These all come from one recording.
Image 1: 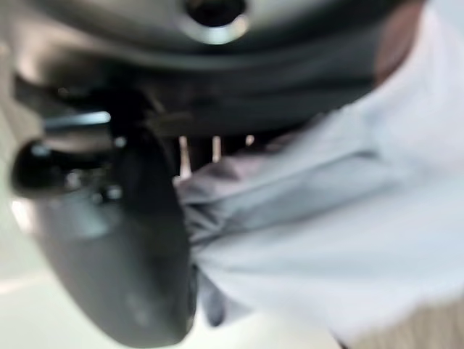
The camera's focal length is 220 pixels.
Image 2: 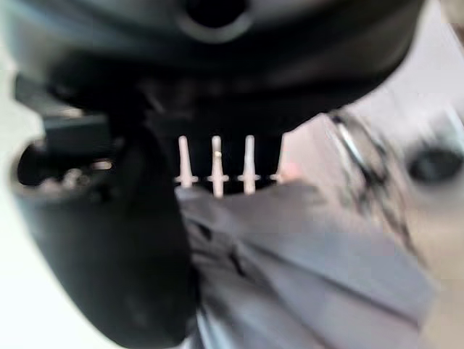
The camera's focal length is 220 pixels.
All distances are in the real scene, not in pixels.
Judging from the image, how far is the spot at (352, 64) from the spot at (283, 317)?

about 0.119 m

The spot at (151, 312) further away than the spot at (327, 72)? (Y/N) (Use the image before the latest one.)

Y

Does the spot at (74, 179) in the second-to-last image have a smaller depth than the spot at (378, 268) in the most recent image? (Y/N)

Y

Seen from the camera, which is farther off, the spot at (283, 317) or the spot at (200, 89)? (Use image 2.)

the spot at (283, 317)

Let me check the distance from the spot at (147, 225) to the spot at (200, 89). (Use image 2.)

about 0.044 m

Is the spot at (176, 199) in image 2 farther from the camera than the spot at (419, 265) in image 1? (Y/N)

N

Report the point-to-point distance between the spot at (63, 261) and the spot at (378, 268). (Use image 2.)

about 0.148 m

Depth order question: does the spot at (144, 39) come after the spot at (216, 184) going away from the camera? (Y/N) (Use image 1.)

N

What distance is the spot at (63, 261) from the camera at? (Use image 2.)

about 0.073 m

